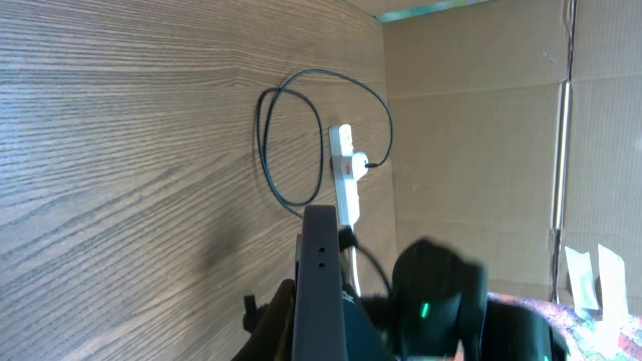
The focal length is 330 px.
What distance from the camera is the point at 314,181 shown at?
0.592 meters

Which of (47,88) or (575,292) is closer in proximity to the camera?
(47,88)

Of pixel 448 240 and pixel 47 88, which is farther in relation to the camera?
pixel 448 240

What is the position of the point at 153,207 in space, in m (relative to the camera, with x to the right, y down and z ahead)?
(-0.163, 0.025, 0.314)

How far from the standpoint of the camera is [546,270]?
0.884 meters

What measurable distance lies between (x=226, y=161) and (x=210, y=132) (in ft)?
0.136

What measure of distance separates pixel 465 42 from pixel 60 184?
0.905m

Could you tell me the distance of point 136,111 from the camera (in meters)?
0.299

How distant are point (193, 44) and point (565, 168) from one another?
884 mm

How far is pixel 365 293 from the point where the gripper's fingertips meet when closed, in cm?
77.3

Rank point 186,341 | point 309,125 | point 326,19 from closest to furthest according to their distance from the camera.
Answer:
1. point 186,341
2. point 309,125
3. point 326,19

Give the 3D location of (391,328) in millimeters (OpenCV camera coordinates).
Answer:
(64, 135, 298)

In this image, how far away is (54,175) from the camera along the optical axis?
0.797ft

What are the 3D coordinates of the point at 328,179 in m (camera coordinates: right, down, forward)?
(0.013, -0.002, 0.641)

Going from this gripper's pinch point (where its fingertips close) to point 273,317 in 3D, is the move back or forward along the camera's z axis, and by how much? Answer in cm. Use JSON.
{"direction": "back", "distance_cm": 2.5}

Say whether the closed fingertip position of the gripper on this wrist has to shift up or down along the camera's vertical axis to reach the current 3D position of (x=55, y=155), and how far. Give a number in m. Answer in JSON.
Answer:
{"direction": "up", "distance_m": 0.053}

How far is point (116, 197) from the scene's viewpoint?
0.284 metres

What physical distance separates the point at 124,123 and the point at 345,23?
1.827 ft

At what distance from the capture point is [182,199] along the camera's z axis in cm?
34.3

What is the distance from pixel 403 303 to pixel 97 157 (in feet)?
0.928

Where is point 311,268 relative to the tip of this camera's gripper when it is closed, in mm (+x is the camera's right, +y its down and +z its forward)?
(-2, -11, -10)

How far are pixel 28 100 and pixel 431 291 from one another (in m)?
0.325

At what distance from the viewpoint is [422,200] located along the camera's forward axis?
3.283 feet

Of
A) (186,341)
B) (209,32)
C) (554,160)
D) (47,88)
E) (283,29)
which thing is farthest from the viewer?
(554,160)

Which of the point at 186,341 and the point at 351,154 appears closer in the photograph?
the point at 186,341

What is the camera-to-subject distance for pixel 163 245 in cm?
32.3

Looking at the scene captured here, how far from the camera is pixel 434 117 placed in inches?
36.43
